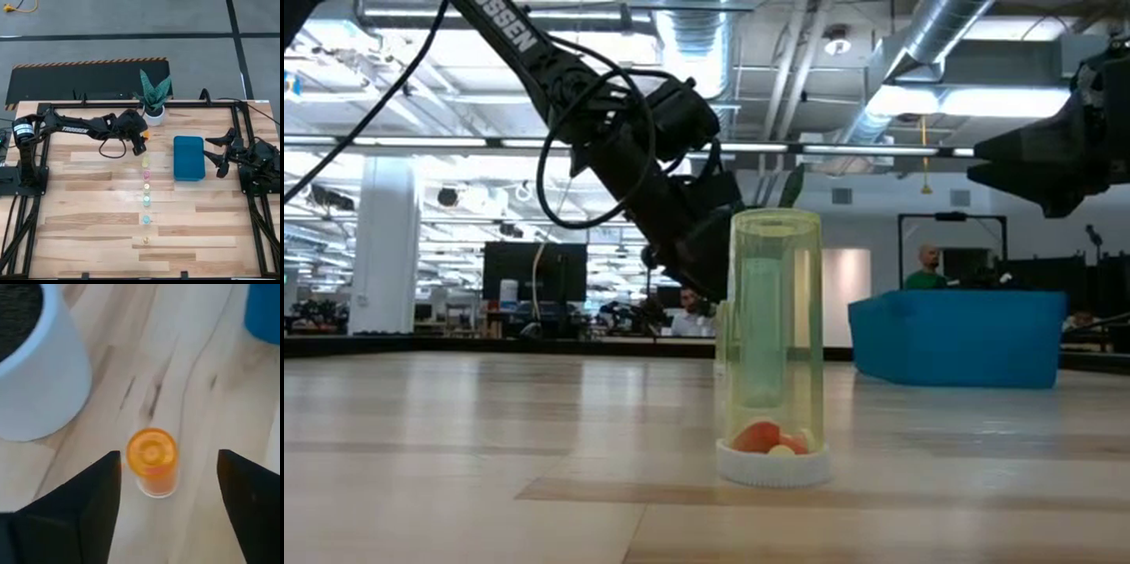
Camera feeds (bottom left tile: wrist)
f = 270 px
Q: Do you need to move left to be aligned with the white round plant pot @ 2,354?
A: yes
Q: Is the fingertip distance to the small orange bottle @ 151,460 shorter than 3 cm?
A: yes
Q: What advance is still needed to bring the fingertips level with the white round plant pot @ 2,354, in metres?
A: 0.040 m
